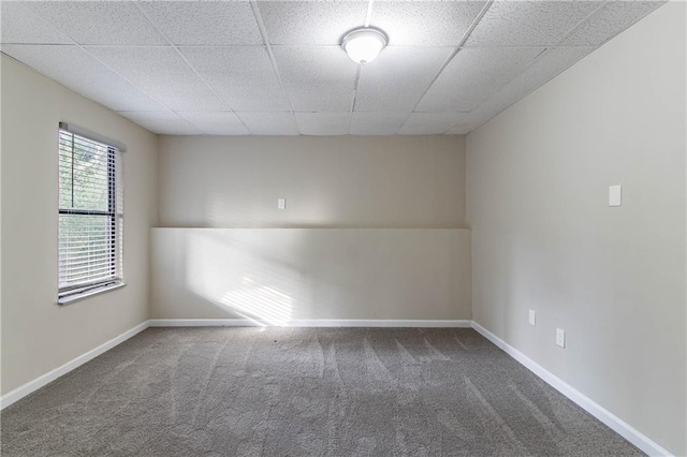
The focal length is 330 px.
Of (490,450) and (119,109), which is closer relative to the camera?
(490,450)

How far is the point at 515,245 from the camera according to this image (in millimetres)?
3061

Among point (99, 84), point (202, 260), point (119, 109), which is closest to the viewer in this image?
point (99, 84)

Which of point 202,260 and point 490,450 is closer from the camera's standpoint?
point 490,450

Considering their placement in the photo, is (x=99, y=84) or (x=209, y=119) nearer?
(x=99, y=84)

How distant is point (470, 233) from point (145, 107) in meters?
3.70

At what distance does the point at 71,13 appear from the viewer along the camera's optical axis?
1.77 meters

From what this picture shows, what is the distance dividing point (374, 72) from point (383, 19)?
63 cm

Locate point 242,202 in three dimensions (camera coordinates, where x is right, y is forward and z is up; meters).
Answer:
(-1.26, 4.16, 0.33)

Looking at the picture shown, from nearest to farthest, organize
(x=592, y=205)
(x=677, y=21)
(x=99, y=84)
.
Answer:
(x=677, y=21) → (x=592, y=205) → (x=99, y=84)

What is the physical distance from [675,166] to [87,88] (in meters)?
3.96

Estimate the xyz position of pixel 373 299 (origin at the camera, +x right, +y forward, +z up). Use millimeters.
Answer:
(354, 4012, -856)

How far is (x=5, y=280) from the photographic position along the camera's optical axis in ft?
7.25

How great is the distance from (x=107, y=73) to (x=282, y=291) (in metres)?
2.64

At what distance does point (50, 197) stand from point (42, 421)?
61.2 inches

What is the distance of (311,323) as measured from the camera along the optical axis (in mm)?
3996

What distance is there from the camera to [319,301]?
4.01 metres

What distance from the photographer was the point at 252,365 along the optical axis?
290 centimetres

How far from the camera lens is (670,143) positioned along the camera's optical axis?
5.51 ft

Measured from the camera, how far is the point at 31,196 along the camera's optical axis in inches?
94.3

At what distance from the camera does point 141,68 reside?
2371 millimetres

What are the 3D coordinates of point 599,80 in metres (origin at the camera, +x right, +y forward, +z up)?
(1.61, 2.11, 0.93)

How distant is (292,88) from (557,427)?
2.98 metres
